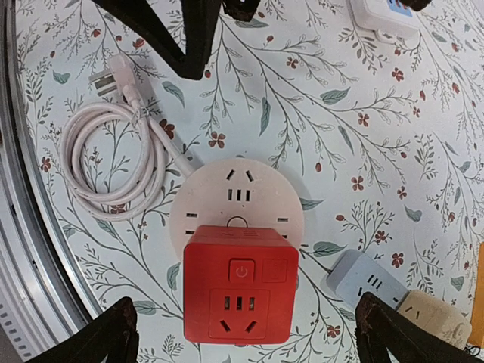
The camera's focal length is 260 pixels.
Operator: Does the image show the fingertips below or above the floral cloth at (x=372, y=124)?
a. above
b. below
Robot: b. below
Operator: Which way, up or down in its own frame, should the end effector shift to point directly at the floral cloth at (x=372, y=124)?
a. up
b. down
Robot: a. up
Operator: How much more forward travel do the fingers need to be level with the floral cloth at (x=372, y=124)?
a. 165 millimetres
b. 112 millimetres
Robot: a. 165 millimetres
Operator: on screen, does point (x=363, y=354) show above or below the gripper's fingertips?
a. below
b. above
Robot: a. below
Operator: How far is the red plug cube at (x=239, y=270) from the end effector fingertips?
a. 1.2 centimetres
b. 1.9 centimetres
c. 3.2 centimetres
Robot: c. 3.2 centimetres
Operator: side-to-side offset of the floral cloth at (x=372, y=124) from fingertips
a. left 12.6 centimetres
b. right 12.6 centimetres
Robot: b. right 12.6 centimetres
